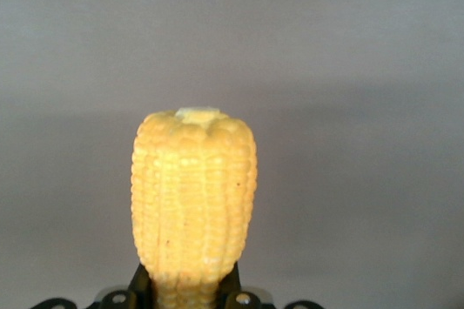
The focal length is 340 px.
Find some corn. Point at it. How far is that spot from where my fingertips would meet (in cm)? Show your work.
Where the fingertips would meet: at (191, 273), depth ≈ 16.4 cm
Corn: at (195, 153), depth ≈ 11.4 cm
Forward = object depth - fingertip depth = 11.4 - 16.4 = -5.0 cm
Right of the fingertips ≈ 0.5 cm
Down from the fingertips ≈ -5.9 cm
Total distance = sqrt(forward^2 + right^2 + down^2) = sqrt((-5.0)^2 + 0.5^2 + (-5.9)^2) = 7.7 cm
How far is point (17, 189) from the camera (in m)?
0.29
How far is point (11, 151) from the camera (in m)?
0.28
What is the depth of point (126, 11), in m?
0.26
